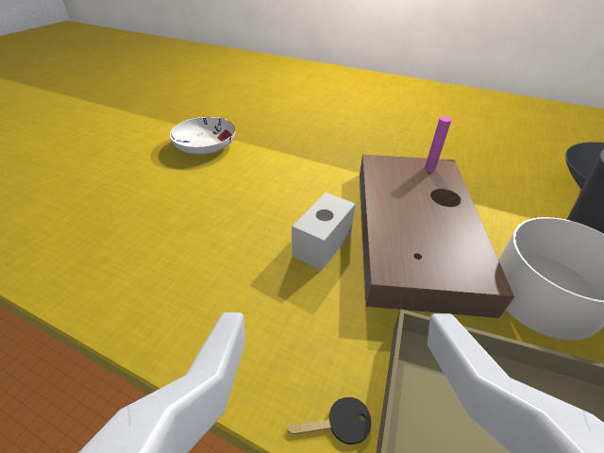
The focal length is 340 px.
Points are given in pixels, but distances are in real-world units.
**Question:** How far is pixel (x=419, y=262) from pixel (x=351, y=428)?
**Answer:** 13.7 cm

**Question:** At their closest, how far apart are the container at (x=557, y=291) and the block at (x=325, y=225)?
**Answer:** 13.3 cm

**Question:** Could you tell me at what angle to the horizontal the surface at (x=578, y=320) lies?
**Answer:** 89 deg

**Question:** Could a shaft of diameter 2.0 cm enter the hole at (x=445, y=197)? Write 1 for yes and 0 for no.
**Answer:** 1

